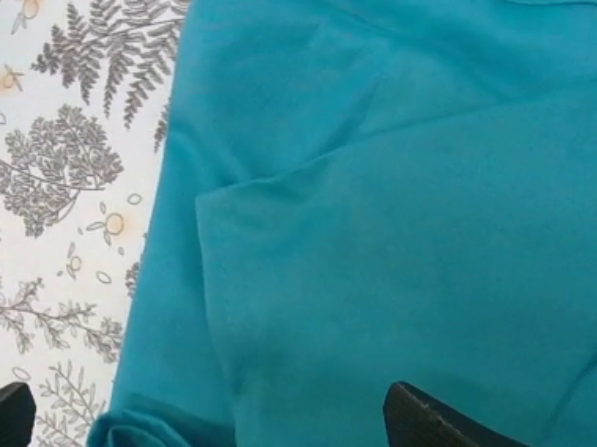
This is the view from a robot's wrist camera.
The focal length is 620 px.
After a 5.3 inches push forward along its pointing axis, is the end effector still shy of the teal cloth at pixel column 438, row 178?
no
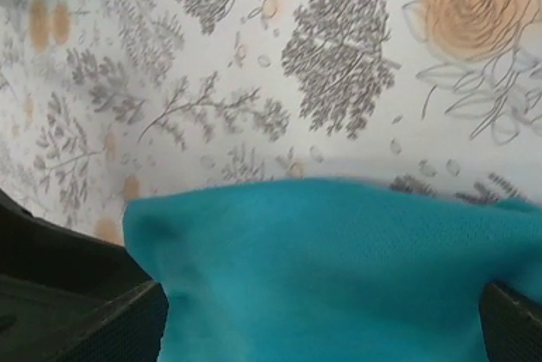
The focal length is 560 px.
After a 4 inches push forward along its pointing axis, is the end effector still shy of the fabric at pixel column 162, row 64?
yes
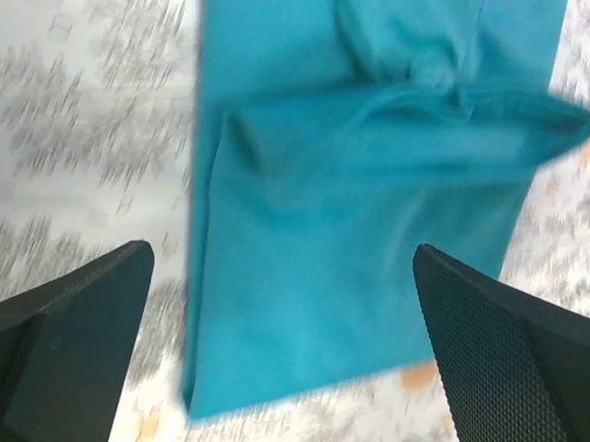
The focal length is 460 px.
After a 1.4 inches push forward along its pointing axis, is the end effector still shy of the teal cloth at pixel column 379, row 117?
yes
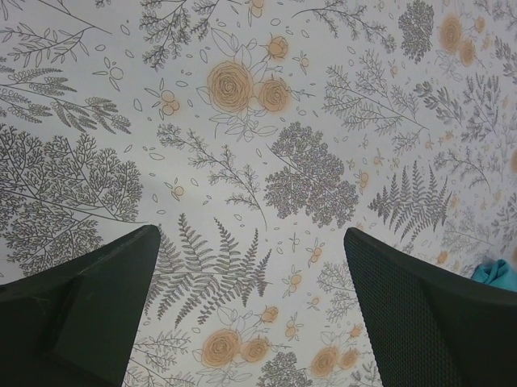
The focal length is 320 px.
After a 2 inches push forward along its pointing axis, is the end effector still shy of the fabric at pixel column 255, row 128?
yes
